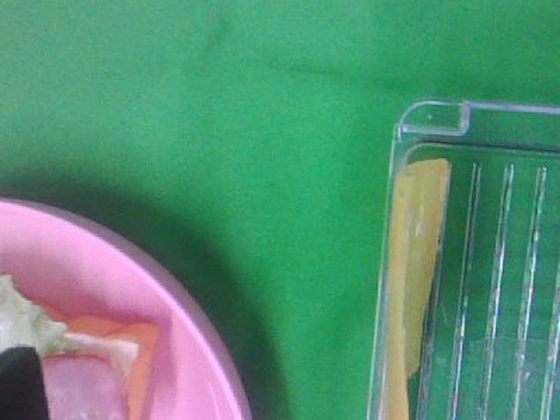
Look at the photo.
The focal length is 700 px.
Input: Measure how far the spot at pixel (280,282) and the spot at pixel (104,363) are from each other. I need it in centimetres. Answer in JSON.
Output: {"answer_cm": 7.1}
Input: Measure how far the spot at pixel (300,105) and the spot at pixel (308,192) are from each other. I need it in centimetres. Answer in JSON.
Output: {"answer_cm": 3.3}
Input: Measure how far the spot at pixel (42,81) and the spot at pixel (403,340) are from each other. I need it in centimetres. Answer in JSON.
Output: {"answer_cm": 18.1}
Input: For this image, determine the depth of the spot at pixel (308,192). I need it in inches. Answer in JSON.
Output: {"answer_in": 10.6}
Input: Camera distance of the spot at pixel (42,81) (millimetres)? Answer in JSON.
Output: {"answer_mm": 289}
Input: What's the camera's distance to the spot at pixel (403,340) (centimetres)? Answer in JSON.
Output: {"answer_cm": 20.9}
